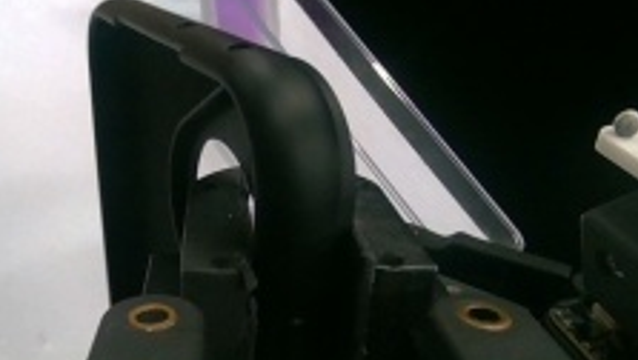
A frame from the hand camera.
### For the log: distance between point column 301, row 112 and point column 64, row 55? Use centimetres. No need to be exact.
Approximately 28 centimetres.

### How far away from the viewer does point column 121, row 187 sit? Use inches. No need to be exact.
Approximately 7 inches.

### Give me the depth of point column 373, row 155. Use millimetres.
Approximately 488 millimetres.

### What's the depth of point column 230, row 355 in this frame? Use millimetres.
Approximately 76 millimetres.

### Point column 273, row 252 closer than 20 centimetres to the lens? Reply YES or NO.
YES.

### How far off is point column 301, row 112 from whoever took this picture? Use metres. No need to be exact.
Approximately 0.09 metres.

